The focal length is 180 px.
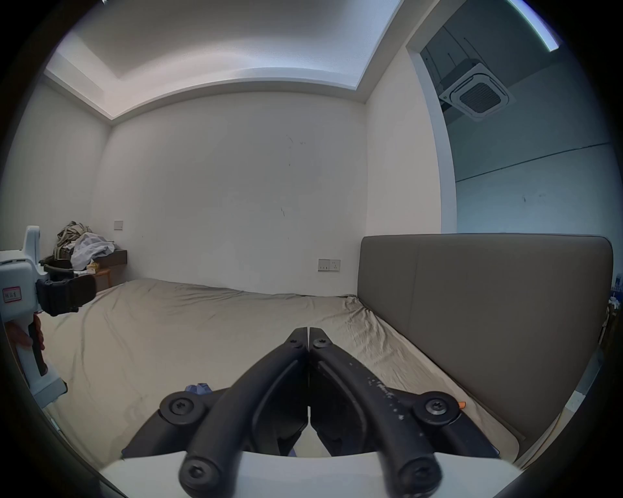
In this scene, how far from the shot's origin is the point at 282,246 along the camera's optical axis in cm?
139.3

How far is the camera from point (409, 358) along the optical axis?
0.586 meters

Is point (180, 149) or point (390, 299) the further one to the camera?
point (180, 149)

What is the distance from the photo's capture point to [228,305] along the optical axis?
1048 mm

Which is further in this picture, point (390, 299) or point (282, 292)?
point (282, 292)

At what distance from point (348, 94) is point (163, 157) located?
1862mm

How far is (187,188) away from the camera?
1.281 metres

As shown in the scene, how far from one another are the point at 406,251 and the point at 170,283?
1.720 metres

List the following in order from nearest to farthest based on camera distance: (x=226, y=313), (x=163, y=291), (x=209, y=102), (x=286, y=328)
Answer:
(x=286, y=328)
(x=226, y=313)
(x=163, y=291)
(x=209, y=102)

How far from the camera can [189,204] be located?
50.79 inches

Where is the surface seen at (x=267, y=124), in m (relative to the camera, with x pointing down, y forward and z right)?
(-1.084, 1.328, -0.384)

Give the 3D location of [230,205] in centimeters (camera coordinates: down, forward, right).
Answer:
(-34.5, 133.4, -63.4)

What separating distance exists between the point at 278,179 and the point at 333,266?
811 millimetres

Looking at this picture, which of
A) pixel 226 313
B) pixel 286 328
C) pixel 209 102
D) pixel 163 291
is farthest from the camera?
pixel 209 102

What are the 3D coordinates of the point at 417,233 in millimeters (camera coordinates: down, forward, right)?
(-79, 813, 520)

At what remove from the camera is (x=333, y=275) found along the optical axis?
144.4cm

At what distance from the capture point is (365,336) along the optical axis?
0.796 m

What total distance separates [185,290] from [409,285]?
57.24 inches

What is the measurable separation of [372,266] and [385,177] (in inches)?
24.35

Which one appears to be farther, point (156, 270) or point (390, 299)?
point (156, 270)

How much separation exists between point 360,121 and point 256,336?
184.5 cm

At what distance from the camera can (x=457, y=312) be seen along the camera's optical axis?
45.2 cm

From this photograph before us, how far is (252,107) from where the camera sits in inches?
51.30
